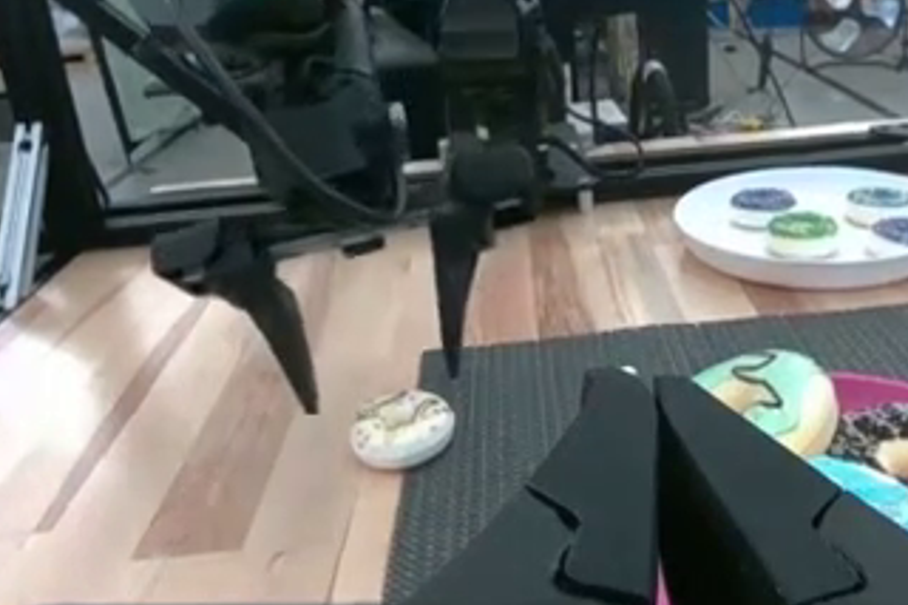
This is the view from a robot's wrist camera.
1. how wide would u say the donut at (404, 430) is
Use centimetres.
5.0 cm.
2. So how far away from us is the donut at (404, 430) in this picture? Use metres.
0.426 m.
